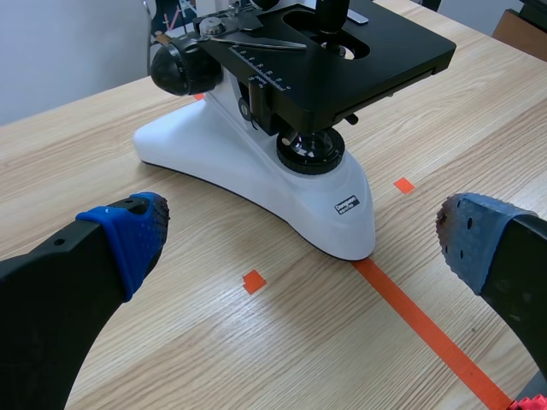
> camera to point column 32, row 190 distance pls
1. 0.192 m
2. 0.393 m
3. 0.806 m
2.
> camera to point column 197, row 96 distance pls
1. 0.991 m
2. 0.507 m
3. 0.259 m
2.
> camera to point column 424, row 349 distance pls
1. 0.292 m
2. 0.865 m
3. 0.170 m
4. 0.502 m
1.
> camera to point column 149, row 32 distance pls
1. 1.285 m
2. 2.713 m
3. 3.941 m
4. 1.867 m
1.
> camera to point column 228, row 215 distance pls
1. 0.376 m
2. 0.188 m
1.
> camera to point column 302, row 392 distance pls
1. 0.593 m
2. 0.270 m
2.
